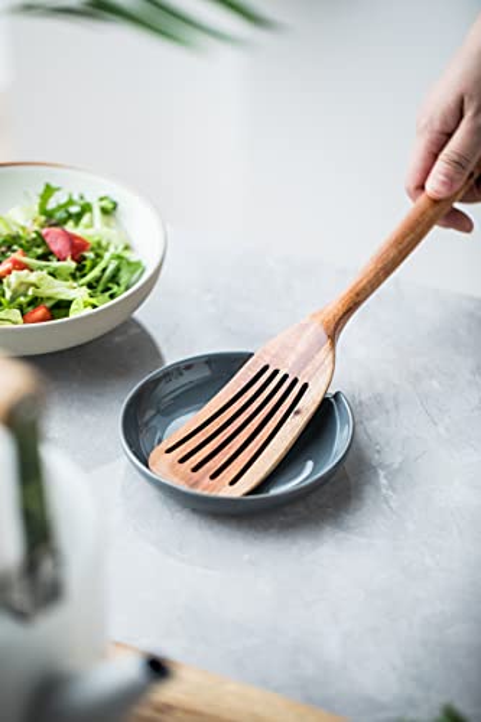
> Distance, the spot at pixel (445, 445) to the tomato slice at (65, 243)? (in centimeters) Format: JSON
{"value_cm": 27.3}
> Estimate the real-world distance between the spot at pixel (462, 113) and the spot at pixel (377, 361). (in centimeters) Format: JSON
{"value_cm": 17.2}
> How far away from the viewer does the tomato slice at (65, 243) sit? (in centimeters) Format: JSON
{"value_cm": 89.3}
